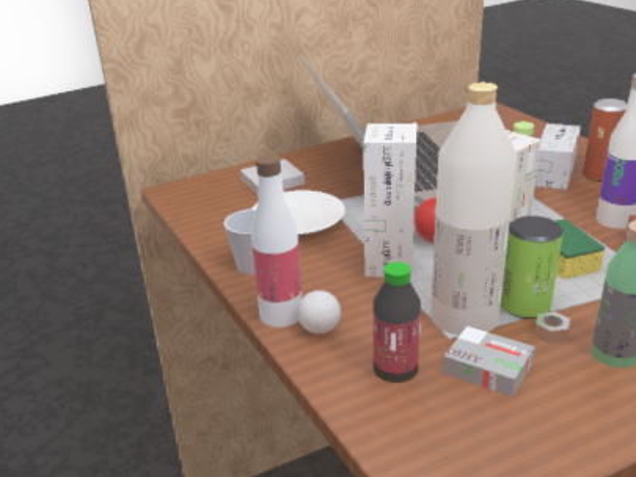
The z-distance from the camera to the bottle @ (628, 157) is 1.127m.
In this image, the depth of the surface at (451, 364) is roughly 0.876m.
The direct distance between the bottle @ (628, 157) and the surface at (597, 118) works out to 0.180m.
